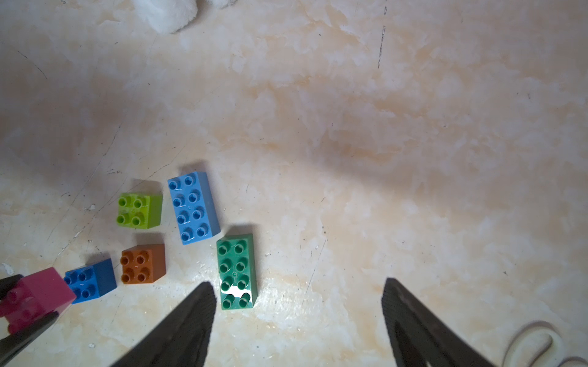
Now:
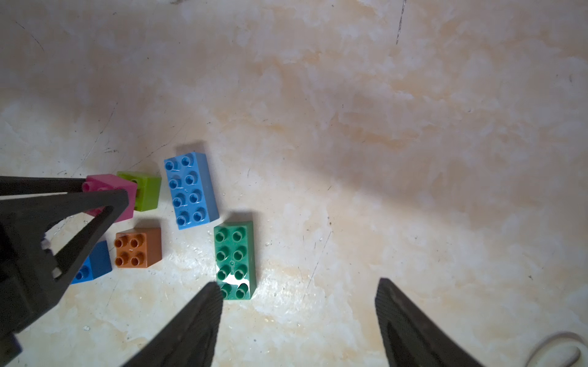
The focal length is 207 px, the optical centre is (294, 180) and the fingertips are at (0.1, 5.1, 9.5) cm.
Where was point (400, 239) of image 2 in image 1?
[389, 244]
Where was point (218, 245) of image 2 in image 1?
[221, 258]
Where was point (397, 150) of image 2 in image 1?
[382, 162]
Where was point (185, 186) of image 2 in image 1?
[189, 204]
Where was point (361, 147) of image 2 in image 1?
[350, 161]
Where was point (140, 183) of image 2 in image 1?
[143, 202]
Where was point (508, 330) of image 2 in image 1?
[489, 322]
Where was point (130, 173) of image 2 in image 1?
[133, 193]
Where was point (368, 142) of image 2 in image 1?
[356, 157]
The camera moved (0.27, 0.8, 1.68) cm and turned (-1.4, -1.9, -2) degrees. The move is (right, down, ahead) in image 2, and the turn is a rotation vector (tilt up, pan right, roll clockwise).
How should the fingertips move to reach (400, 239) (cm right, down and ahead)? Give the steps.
Match in image 1: (389, 244)
Lens distortion: small
Without the rotation = (389, 244) rotated by (1.4, 1.9, 2) degrees = (394, 243)
Shift in x = 394 - 400 = -6 px, too small to triangulate
Depth ≈ 20.0 cm
Right of the camera ≈ 10.2 cm
Down from the camera ≈ 5.3 cm
From the fingertips = (right, down, depth) - fingertips = (10.2, 5.3, 20.0) - (0.1, 5.1, 9.5) = (10.1, 0.2, 10.5) cm
Would closing now pinch that exact spot? no
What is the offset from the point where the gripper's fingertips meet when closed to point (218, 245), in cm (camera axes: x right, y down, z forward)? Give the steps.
Match in image 1: (221, 258)
Lens distortion: small
Without the rotation = (221, 258) rotated by (1.4, 1.9, 2) degrees = (227, 249)
Shift in x = 227 - 218 = 9 px, too small to triangulate
Depth ≈ 19.3 cm
Right of the camera ≈ -7.1 cm
Down from the camera ≈ 5.6 cm
From the fingertips = (right, down, depth) - fingertips = (-7.1, 5.6, 19.3) - (0.1, 5.1, 9.5) = (-7.2, 0.5, 9.8) cm
Would closing now pinch that exact spot? no
